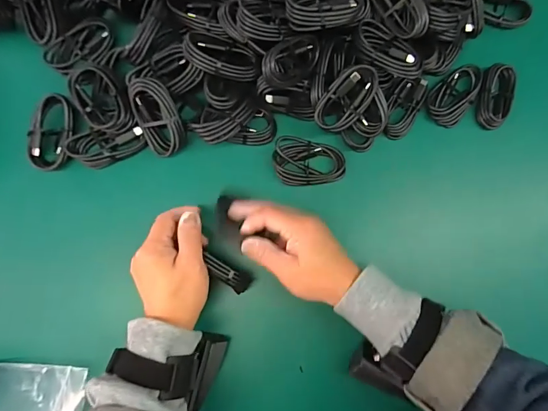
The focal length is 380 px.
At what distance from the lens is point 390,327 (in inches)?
12.25

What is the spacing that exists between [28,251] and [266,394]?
1.128ft

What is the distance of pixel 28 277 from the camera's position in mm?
518

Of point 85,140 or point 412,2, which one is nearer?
point 412,2

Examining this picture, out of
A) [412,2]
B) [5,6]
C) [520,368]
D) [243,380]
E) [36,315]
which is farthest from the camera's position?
[36,315]

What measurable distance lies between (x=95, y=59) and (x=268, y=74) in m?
0.200

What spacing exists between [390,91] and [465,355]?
0.286 m

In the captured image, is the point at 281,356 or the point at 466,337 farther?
the point at 281,356

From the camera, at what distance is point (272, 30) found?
364mm

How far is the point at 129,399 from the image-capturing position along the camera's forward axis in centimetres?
30.7

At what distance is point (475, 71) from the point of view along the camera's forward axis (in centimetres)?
40.8

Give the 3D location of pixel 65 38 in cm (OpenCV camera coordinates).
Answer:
(-20.8, -17.2, 43.2)

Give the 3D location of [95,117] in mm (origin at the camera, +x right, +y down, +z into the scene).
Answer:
(-174, -88, 415)

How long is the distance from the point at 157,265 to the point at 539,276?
2.150ft

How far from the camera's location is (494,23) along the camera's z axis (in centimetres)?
42.3

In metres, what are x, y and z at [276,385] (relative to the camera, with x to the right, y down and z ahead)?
(0.006, 0.190, 0.400)

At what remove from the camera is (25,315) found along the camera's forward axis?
51.1cm

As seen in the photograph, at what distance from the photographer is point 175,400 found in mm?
339

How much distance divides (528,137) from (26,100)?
2.612 ft

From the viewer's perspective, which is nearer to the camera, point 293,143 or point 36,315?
point 293,143

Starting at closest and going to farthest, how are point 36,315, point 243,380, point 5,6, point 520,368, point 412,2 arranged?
point 520,368 → point 412,2 → point 243,380 → point 5,6 → point 36,315

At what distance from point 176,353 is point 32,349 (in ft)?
0.878

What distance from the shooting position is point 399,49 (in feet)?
1.243
